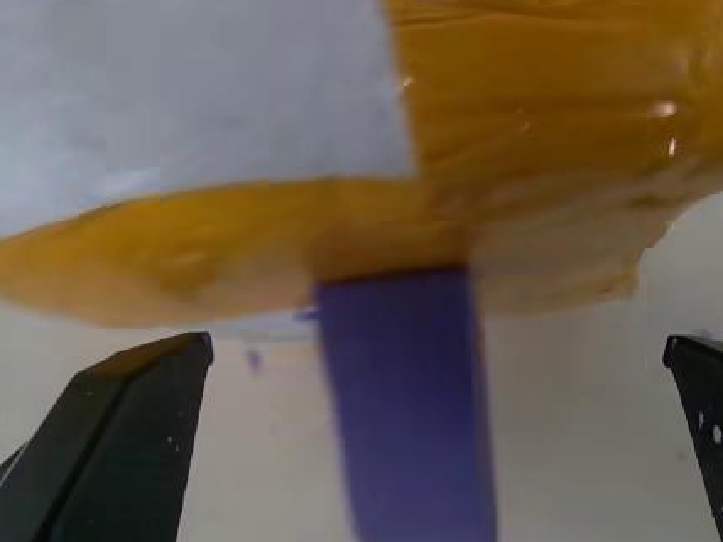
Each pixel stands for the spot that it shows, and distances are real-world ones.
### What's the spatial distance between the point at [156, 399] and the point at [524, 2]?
2.4 inches

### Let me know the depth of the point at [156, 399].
3.2 inches

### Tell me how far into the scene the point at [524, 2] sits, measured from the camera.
2.3 inches

